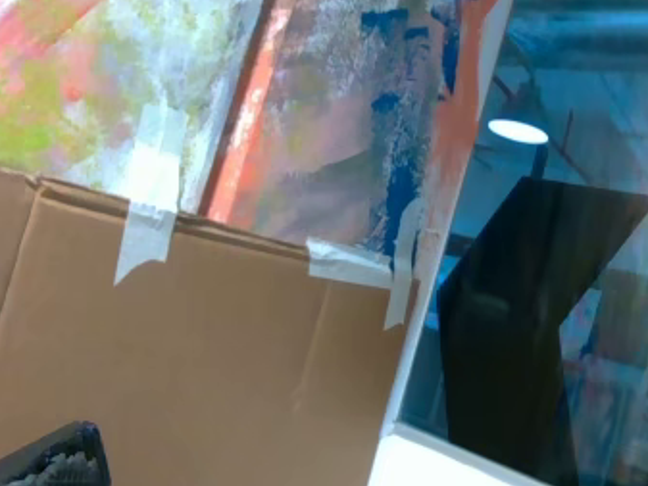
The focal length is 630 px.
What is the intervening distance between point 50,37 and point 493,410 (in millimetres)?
730

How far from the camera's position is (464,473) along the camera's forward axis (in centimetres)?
89.1

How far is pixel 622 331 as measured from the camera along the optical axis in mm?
814

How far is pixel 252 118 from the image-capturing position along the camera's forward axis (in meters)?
0.667

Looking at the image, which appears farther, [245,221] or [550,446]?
[550,446]

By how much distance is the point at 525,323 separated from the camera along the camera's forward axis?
0.899m

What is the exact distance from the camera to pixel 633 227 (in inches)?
32.53

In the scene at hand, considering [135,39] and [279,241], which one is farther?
[279,241]

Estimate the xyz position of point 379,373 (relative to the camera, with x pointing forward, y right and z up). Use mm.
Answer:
(922, 84, -193)

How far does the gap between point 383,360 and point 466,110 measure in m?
0.412

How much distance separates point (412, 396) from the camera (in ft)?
3.222

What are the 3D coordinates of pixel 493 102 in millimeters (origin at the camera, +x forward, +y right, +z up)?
(982, 274, 227)

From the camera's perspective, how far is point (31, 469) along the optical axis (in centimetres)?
8.4

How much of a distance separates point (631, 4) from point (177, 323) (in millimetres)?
767

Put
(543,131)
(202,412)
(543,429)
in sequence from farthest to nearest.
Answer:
(543,131), (543,429), (202,412)

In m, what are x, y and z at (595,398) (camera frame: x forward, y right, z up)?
(0.819, 0.372, -0.214)

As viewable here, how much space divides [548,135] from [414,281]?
0.995 ft

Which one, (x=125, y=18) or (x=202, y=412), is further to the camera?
(x=202, y=412)

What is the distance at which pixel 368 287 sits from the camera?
862mm

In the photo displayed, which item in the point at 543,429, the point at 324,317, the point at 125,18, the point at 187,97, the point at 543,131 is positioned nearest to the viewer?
the point at 125,18

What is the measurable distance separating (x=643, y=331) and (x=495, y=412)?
24.2cm

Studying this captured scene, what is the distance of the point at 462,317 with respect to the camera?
962mm

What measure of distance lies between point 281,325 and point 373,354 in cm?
20.6
